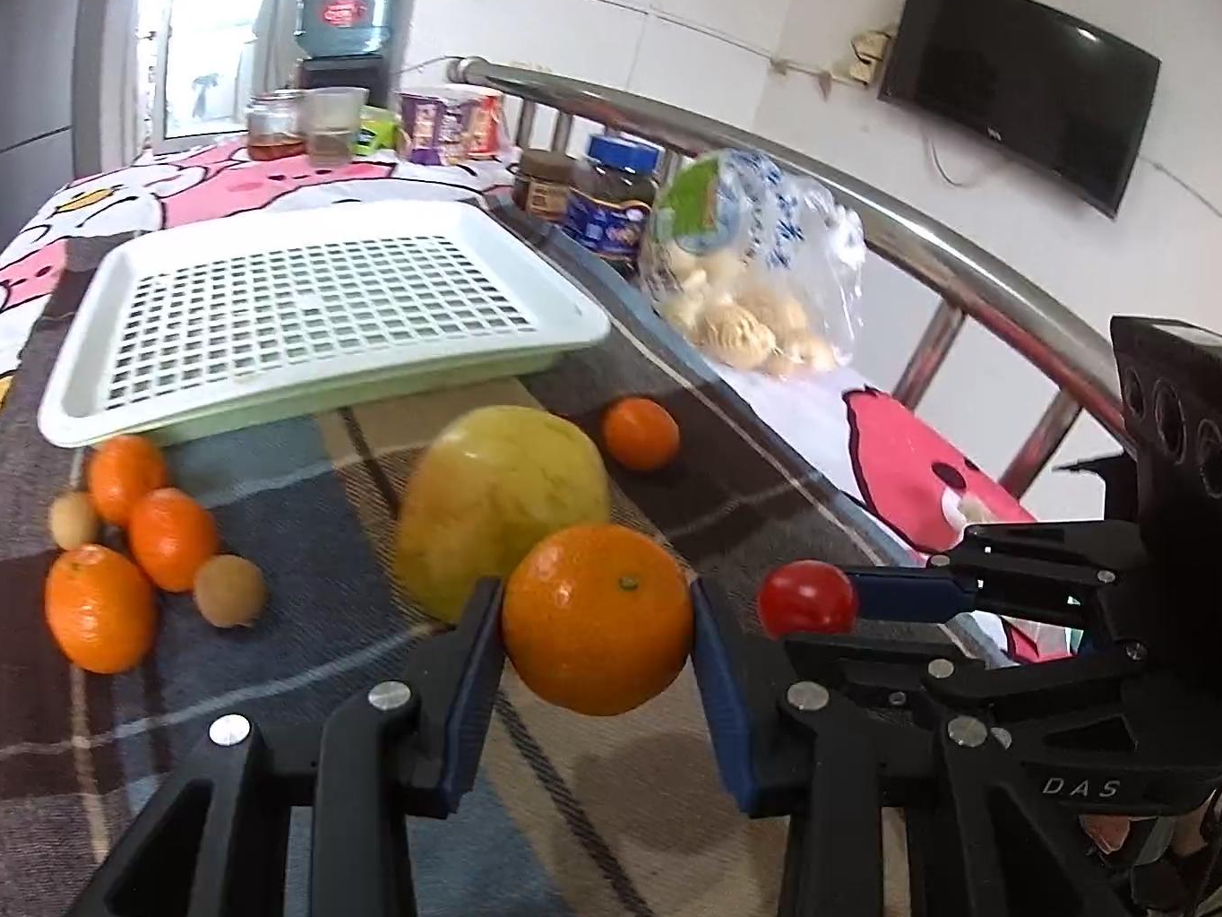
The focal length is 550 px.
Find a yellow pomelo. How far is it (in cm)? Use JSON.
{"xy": [505, 499], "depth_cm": 15.7}
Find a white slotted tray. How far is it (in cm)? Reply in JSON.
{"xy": [317, 307], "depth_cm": 31.5}
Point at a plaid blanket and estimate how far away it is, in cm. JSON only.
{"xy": [317, 638], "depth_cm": 16.8}
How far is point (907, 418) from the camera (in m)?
0.410
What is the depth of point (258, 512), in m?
0.201
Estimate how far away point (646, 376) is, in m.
0.350
